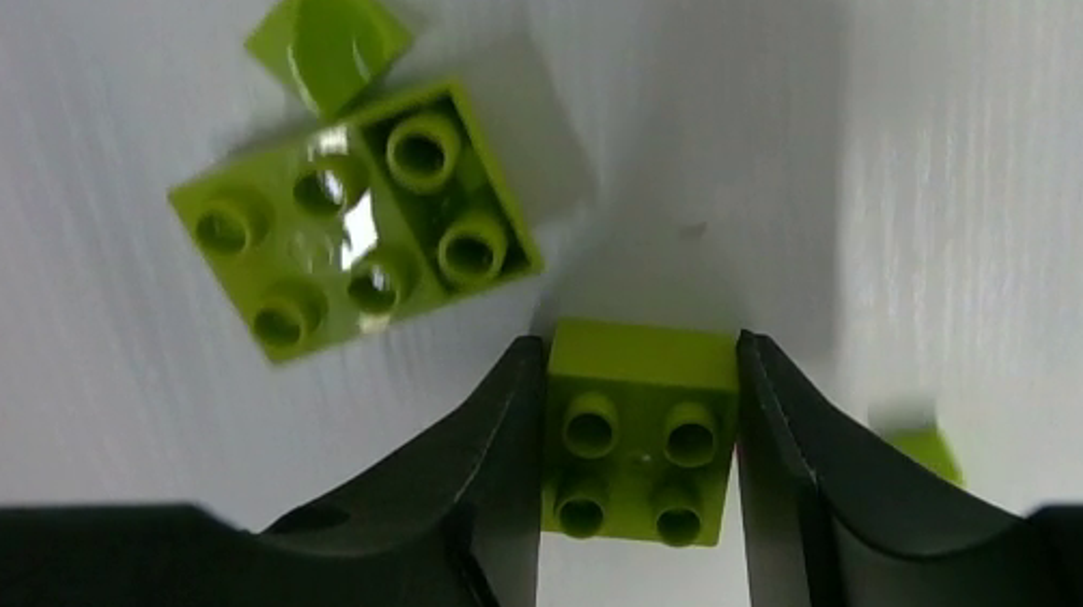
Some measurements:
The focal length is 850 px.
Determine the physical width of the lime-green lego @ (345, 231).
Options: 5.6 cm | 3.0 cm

3.0 cm

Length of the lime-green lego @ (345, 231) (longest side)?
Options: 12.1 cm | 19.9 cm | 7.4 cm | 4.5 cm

4.5 cm

